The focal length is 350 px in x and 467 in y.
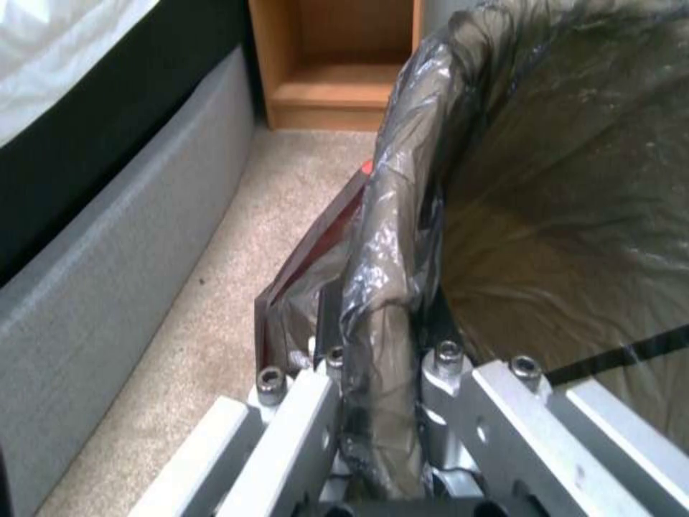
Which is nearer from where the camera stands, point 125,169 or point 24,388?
point 24,388

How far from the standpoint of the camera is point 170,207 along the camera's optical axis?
605mm

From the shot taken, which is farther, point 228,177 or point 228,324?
point 228,177

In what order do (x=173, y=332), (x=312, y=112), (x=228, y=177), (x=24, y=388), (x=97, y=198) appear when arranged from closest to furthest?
1. (x=24, y=388)
2. (x=97, y=198)
3. (x=173, y=332)
4. (x=228, y=177)
5. (x=312, y=112)

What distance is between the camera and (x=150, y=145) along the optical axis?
57.8 centimetres

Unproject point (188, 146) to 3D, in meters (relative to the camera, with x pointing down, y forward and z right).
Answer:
(-0.152, 0.639, -0.277)

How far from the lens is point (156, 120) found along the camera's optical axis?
59.8 centimetres

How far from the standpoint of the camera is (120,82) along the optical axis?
0.506 m

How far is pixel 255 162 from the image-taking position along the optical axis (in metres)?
0.920

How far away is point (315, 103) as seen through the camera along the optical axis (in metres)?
0.960

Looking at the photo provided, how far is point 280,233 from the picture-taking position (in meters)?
0.745

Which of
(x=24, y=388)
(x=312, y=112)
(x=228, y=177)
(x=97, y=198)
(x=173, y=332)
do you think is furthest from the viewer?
(x=312, y=112)

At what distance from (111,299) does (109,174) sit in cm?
13.7

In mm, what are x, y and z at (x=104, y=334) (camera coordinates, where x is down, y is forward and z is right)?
(79, 496, -334)

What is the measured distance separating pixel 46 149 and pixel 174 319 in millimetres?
277

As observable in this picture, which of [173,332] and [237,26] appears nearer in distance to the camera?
[173,332]

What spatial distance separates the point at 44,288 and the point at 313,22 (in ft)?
3.101

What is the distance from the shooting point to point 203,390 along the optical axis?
1.757ft

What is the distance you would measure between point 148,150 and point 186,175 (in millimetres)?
77

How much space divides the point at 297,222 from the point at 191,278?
22.6cm

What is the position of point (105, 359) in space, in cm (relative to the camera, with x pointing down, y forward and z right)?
(10.7, 50.2, -33.7)

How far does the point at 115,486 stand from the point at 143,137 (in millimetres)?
386

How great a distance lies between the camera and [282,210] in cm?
79.4
